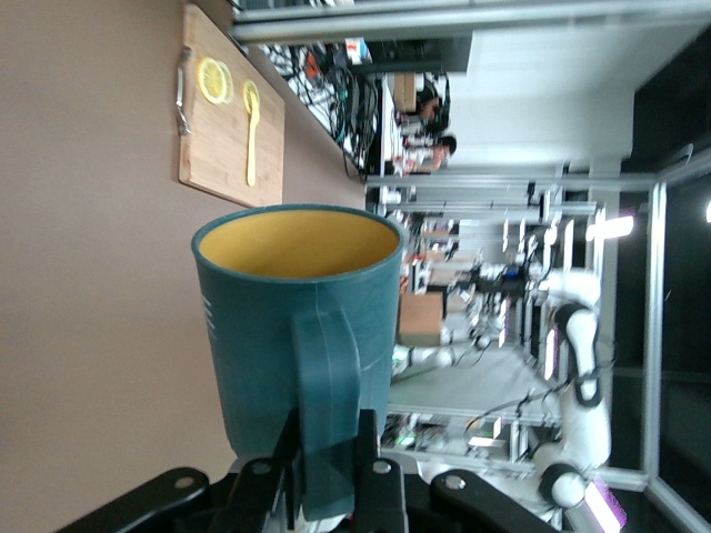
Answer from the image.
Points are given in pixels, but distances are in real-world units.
est. distance the point at (x=259, y=203) to the point at (x=393, y=505): 29 in.
est. distance the point at (x=102, y=480) to the point at (x=241, y=465): 17 in.
est. distance the point at (x=101, y=312) to the point at (x=413, y=53): 48 in.
distance camera to the point at (x=259, y=203): 31 in.
larger camera distance the point at (x=413, y=53) or the point at (x=102, y=480): The point at (x=413, y=53).
